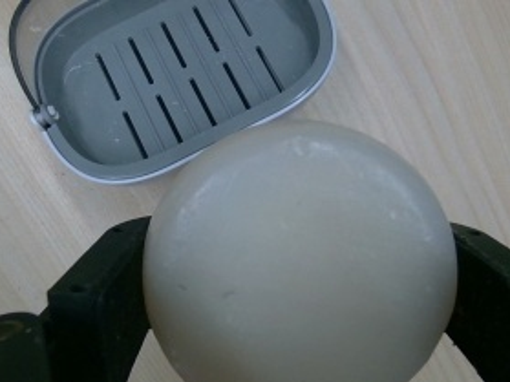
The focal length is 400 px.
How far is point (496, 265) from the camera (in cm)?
7.6
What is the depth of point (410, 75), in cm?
22.2
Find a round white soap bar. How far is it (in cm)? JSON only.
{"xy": [300, 271], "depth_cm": 7.7}
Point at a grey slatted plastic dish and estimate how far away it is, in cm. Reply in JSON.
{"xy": [148, 75], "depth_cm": 19.1}
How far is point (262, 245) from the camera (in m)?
0.076
